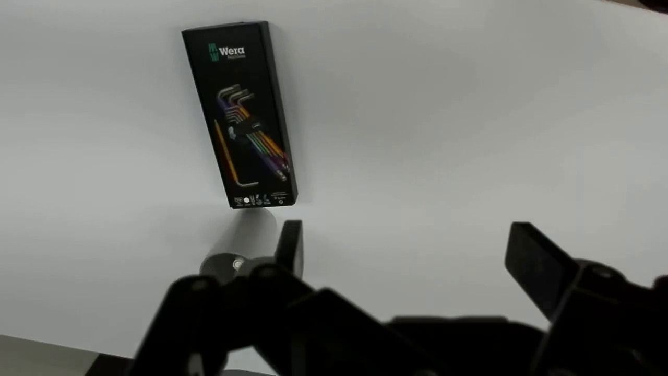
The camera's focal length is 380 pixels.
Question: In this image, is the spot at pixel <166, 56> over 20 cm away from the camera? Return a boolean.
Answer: true

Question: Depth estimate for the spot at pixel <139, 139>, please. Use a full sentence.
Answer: The spot at pixel <139, 139> lies at roughly 54.4 cm from the camera.

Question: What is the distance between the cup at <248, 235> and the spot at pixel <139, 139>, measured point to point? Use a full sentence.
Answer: The straight-line distance between the cup at <248, 235> and the spot at pixel <139, 139> is 21.1 cm.

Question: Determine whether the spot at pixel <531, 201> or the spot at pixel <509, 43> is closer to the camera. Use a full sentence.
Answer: In this photo, of the spot at pixel <531, 201> and the spot at pixel <509, 43>, the one closer to the camera is the spot at pixel <509, 43>.

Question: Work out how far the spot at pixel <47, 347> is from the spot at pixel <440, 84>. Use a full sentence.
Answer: The Euclidean distance from the spot at pixel <47, 347> to the spot at pixel <440, 84> measures 123.6 cm.

